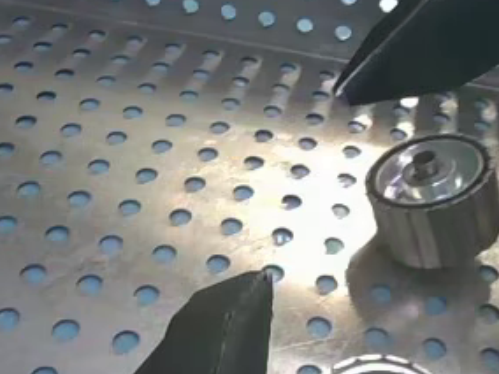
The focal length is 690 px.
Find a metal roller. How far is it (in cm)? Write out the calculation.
Pixel: (433, 190)
Opposite edges: (375, 217), (498, 187)
Span in the image = √((498 − 375)² + (217 − 187)²) = 127 px
True span ≈ 3.3 cm
Distance from the camera = focal length × true span / span in the image = 690 × 3.3 / 127 = 17.9 cm
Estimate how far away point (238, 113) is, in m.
0.234
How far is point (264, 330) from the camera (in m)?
0.101
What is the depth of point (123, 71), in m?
0.243
